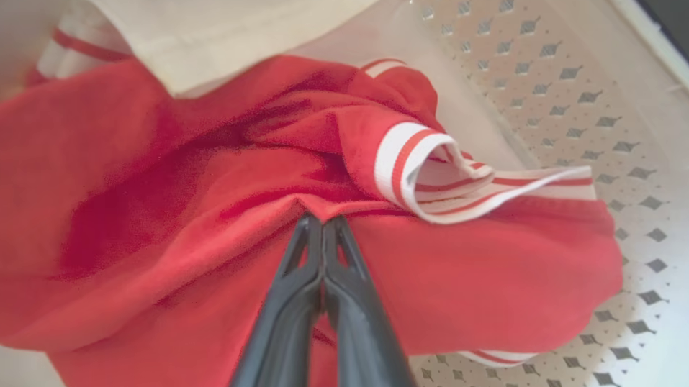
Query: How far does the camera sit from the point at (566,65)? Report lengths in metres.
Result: Looks like 0.140 m.
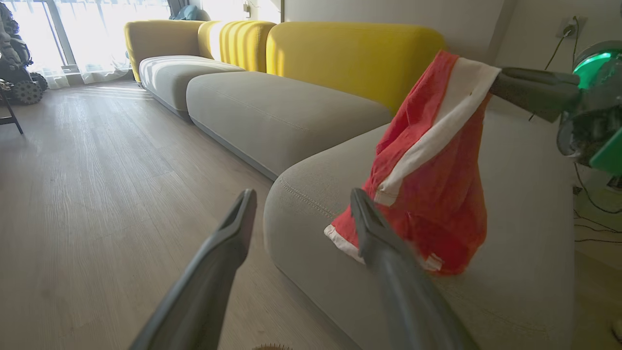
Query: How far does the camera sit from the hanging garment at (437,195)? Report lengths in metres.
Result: Looks like 0.255 m.
